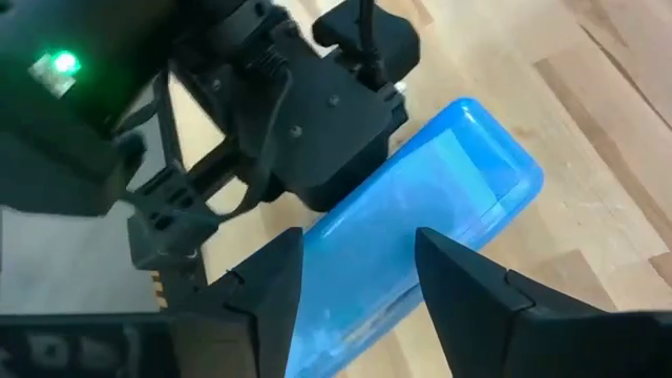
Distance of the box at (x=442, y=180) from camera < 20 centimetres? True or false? True
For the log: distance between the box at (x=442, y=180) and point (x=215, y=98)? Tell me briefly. 9.3 centimetres
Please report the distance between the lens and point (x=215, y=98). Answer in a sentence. The camera is 13.6 centimetres from point (x=215, y=98).
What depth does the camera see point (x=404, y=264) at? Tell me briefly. Maybe 11.9 centimetres.
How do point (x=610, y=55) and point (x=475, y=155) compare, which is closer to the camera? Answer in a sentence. The closer one is point (x=475, y=155).
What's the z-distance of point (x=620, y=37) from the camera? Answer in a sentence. I'd say 24.4 centimetres.
